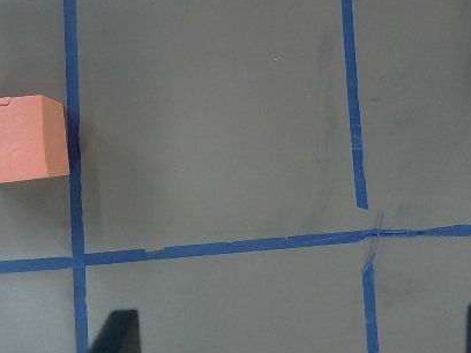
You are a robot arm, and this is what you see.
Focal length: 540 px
Question: lateral/vertical alignment correction for the orange block at 12,136
Answer: Left: 7.6 inches; up: 1.0 inches.

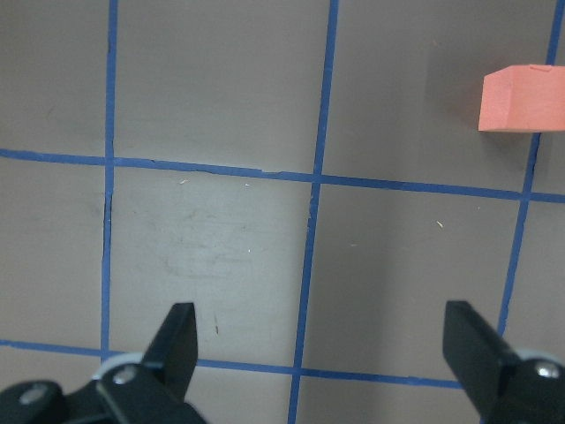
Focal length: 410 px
Question: lateral/vertical alignment correction for the orange block at 523,94
Answer: Right: 8.2 inches; up: 3.9 inches.

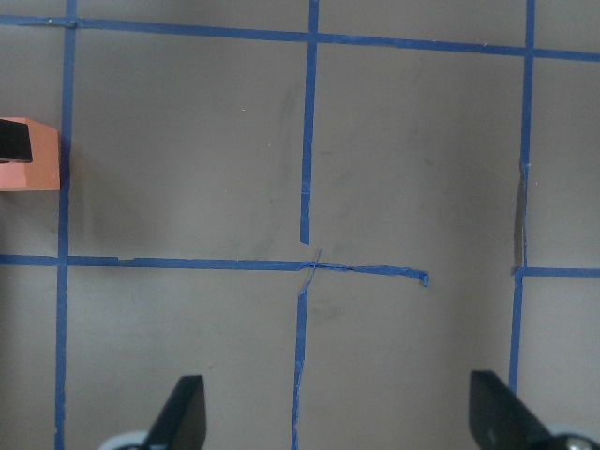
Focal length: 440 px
Question: lateral/vertical alignment correction for the orange block at 36,175
Answer: Left: 10.0 inches; up: 3.1 inches.

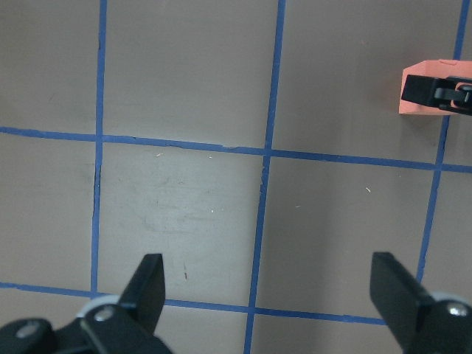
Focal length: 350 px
Question: lateral/vertical alignment correction for the orange block at 441,68
Answer: Right: 8.6 inches; up: 4.4 inches.

